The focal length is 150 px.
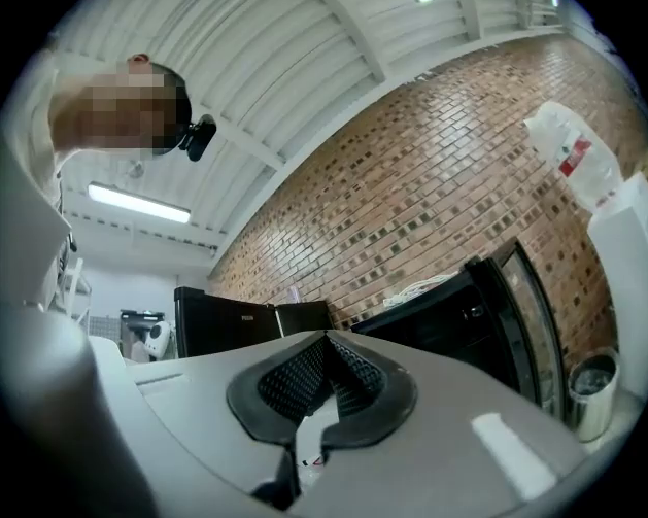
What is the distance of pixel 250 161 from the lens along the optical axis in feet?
5.08

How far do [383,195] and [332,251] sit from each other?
467mm

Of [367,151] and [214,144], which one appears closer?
[367,151]

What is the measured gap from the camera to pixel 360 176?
37.43 inches

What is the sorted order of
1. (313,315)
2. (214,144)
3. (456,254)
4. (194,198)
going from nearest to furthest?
(456,254) → (313,315) → (214,144) → (194,198)

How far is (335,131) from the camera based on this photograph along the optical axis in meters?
1.17

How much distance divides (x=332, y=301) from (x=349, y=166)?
94.0 cm

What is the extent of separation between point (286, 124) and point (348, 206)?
4.228 ft

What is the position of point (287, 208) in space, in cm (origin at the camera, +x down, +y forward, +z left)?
(-45.2, 133.6, 32.4)

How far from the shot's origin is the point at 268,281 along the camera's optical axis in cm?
133.0

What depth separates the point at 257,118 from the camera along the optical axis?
1163mm

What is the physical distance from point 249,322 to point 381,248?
0.70m

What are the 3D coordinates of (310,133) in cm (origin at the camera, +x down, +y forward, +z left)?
(-139.6, 143.9, 15.1)

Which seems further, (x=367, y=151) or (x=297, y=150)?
(x=297, y=150)

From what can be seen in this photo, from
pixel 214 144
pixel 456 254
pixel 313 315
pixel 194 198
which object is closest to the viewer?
pixel 456 254

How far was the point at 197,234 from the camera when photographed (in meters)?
2.01

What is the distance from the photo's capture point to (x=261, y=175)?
1760 millimetres

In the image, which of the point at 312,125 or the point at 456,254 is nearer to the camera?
the point at 456,254

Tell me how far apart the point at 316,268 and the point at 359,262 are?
303mm

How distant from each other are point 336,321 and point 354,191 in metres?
0.83

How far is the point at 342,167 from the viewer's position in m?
1.05

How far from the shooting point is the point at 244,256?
5.503 feet

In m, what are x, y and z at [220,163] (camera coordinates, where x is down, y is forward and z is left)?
(-1.081, 1.402, 1.170)
